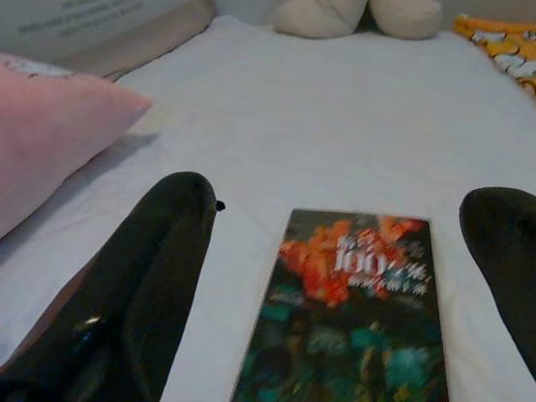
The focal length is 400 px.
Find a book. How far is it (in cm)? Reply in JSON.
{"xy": [346, 329], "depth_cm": 29.3}
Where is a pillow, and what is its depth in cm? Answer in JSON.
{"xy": [61, 116], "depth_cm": 40.8}
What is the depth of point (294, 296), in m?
0.318
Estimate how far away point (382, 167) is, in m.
0.513
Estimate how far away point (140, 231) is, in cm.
7.1
